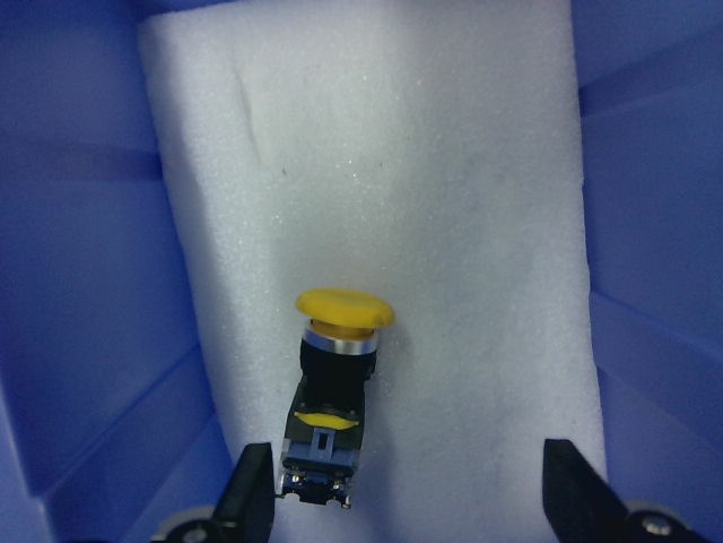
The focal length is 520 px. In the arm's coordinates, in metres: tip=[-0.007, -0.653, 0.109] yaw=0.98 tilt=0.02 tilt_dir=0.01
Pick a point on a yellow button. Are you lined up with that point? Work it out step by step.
Yellow button: at (332, 390)
Spot straight below the gripper: (392, 385)
Error right in the image ~ -0.024 m
Error up in the image ~ 0.009 m
Image right, in the arm's axes = (cos(yaw), sin(yaw)) = (cos(0.98), sin(0.98)) = (0.557, 0.830)
Image up, in the arm's axes = (-sin(yaw), cos(yaw)) = (-0.830, 0.557)
Move = error right * image right + error up * image up = -0.024 * (0.557, 0.830) + 0.009 * (-0.830, 0.557) = (-0.021, -0.015) m
Goal = tip + move = (-0.007, -0.653) + (-0.021, -0.015) = (-0.028, -0.668) m
Length of the move = sqrt((-0.021)**2 + (-0.015)**2) = 0.026 m
Lined up (within 0.02 m)? 0.026 >= 0.02, so no
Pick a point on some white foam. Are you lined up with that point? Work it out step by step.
White foam: at (453, 171)
Spot straight below the gripper: (392, 385)
Error right in the image ~ 0.026 m
Error up in the image ~ 0.092 m
Image right, in the arm's axes = (cos(yaw), sin(yaw)) = (cos(0.98), sin(0.98)) = (0.557, 0.830)
Image up, in the arm's axes = (-sin(yaw), cos(yaw)) = (-0.830, 0.557)
Move = error right * image right + error up * image up = 0.026 * (0.557, 0.830) + 0.092 * (-0.830, 0.557) = (-0.062, 0.073) m
Goal = tip + move = (-0.007, -0.653) + (-0.062, 0.073) = (-0.069, -0.580) m
Length of the move = sqrt((-0.062)**2 + 0.073**2) = 0.096 m
Lined up (within 0.02 m)? 0.096 >= 0.02, so no
